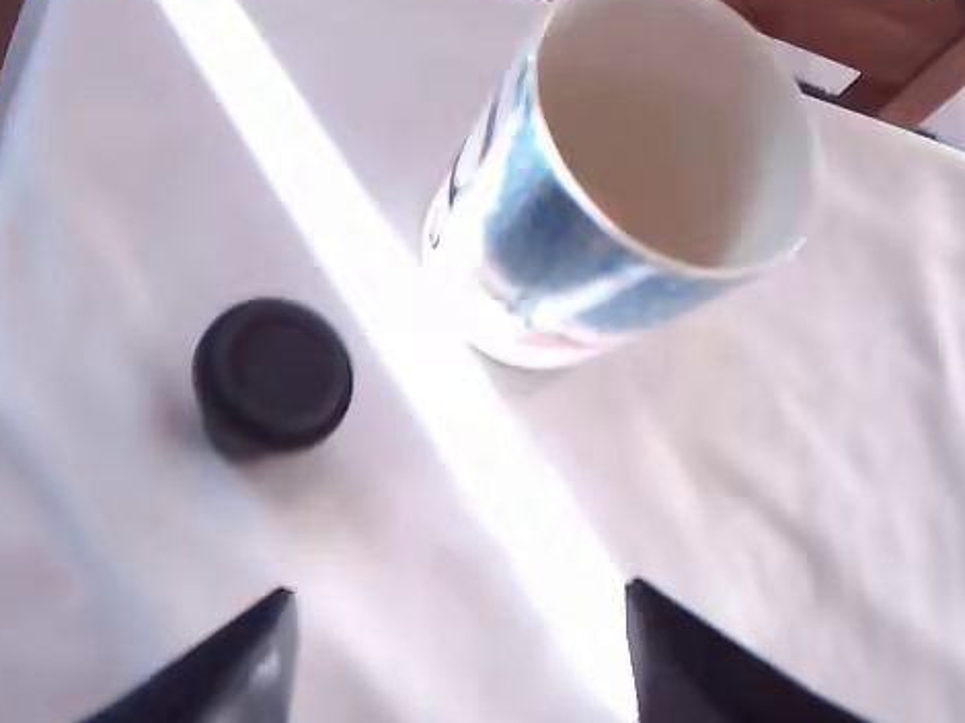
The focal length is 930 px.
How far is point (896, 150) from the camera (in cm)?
35.9
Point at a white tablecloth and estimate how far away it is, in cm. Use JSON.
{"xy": [826, 483], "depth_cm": 30.7}
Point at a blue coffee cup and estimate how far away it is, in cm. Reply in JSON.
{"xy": [631, 181], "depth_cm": 27.2}
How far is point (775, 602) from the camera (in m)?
0.29
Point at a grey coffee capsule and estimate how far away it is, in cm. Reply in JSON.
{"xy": [272, 376], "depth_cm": 21.4}
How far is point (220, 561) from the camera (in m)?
0.23
